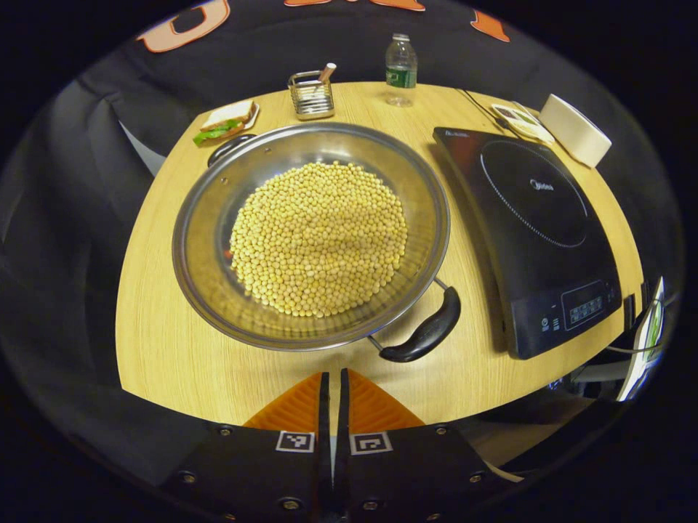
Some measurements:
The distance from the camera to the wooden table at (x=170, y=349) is 20 cm.
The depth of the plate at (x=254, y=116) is 36 cm.
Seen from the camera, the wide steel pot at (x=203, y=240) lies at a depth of 20 cm.
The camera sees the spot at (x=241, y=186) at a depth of 23 cm.
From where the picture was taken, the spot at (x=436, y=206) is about 19 cm away.
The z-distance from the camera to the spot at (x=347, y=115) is 35 cm.
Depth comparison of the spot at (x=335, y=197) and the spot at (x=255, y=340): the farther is the spot at (x=335, y=197).
